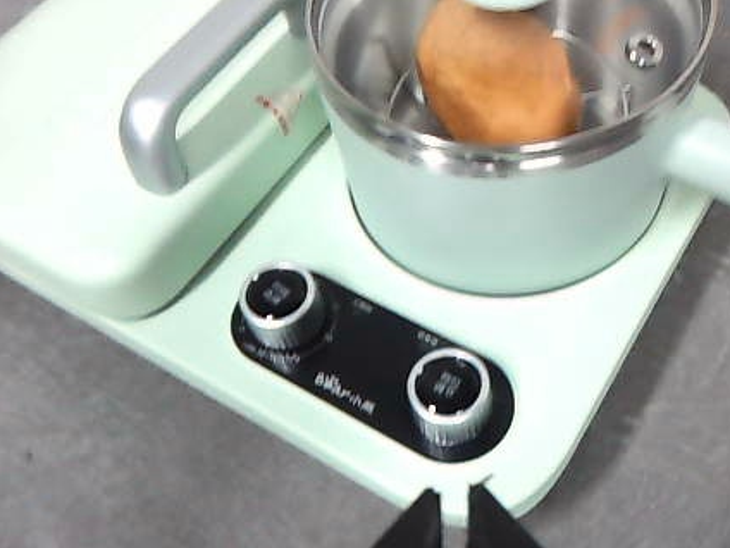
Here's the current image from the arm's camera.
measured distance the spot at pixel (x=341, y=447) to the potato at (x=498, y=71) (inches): 6.3
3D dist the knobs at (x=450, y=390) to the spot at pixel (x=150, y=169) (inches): 6.3
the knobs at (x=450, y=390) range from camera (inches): 11.8
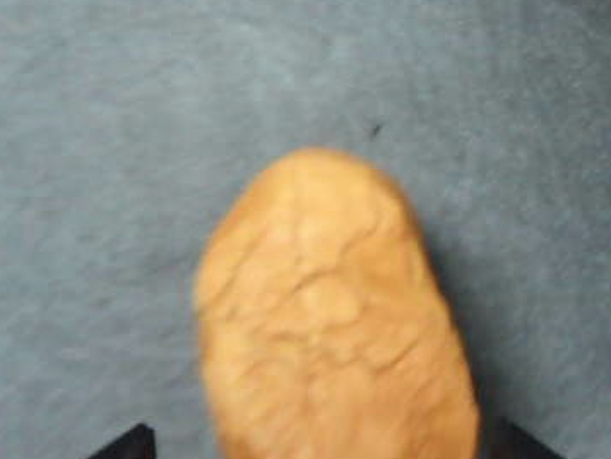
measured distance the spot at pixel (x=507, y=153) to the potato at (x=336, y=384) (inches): 3.7
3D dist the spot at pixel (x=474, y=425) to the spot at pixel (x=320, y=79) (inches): 4.2
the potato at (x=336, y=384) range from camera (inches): 5.3
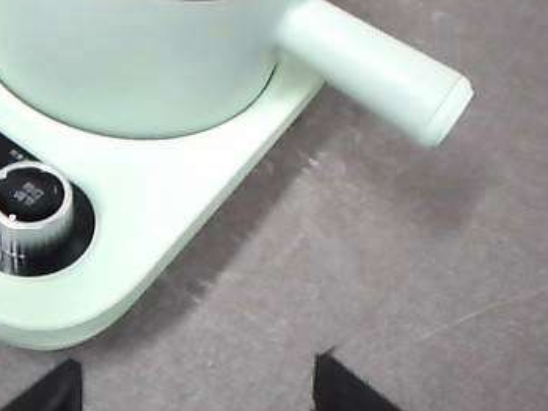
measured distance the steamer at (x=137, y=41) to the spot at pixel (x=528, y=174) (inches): 11.1
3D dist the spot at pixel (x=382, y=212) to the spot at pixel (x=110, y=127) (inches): 6.7
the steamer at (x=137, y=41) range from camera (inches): 10.6
